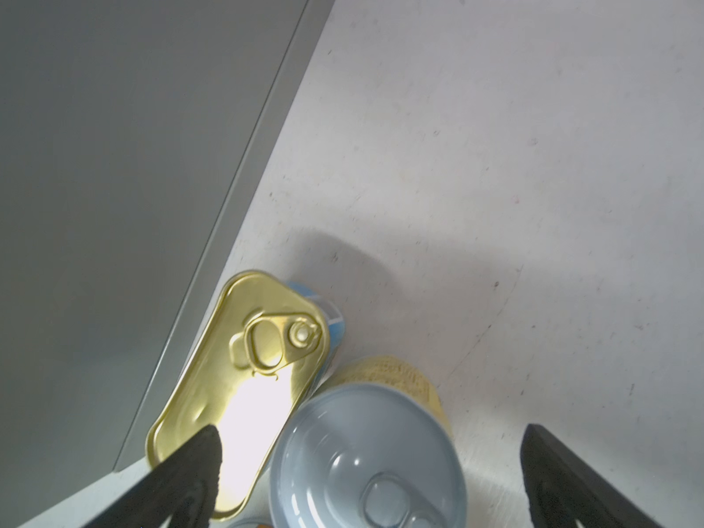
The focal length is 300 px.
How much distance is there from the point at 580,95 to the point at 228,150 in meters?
0.196

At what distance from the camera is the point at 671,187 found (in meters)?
0.150

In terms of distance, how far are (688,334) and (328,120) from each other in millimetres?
228

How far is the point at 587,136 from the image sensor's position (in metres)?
0.160

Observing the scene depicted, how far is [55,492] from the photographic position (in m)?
0.138

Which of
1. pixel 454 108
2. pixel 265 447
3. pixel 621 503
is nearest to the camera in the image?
pixel 621 503

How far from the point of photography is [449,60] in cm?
17.9

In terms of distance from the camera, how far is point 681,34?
0.158m

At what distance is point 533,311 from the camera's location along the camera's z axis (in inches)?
6.13

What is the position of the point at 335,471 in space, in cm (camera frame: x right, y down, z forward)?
(-0.6, 7.6, 11.1)

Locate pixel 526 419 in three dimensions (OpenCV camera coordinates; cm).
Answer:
(9.5, 8.0, 15.1)

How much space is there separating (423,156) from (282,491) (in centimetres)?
17.2

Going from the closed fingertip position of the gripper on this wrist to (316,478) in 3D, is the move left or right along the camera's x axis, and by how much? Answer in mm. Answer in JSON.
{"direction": "left", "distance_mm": 19}

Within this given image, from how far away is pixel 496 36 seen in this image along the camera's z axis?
0.576 ft

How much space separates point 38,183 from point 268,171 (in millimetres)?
111

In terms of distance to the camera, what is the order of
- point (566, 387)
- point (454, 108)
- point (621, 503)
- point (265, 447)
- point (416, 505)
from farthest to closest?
point (454, 108), point (566, 387), point (265, 447), point (416, 505), point (621, 503)

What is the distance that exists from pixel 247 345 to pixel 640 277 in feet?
0.660

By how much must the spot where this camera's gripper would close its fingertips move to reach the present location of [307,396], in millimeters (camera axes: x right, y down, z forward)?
(-24, 0, 37)

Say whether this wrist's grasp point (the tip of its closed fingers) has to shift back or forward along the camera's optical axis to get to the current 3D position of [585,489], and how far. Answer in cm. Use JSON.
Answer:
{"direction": "back", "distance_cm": 3.0}

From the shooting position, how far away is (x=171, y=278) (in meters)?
0.158

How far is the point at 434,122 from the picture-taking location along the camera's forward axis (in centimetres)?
17.6

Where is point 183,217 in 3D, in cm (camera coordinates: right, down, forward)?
(-8.3, -2.1, 15.2)

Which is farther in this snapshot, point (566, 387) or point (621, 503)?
point (566, 387)

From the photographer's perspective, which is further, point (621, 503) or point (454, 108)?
point (454, 108)

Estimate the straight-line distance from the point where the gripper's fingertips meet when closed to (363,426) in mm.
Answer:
18

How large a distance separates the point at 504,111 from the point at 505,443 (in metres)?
0.175

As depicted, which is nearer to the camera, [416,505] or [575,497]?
[575,497]
